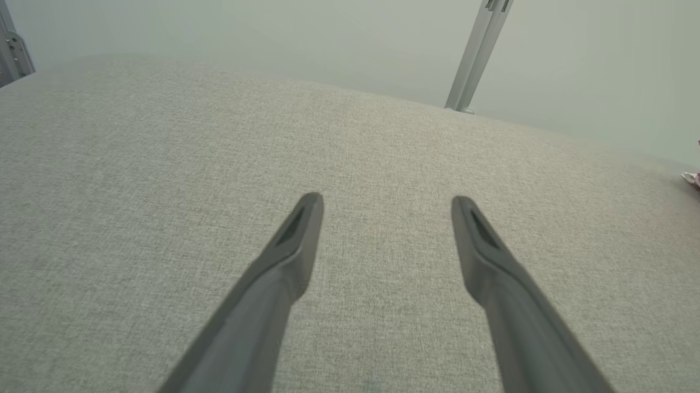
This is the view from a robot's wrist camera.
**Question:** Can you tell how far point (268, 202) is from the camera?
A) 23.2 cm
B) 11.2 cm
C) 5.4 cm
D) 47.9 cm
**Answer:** A

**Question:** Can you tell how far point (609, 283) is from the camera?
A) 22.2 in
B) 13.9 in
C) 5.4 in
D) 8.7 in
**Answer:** D

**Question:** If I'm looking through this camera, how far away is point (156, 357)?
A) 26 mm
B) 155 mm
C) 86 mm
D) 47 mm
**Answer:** B

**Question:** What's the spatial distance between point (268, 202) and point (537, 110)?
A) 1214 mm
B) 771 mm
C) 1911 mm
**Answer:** B

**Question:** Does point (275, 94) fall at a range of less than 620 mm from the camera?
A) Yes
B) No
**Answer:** A

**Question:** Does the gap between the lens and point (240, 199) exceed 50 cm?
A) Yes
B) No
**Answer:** B

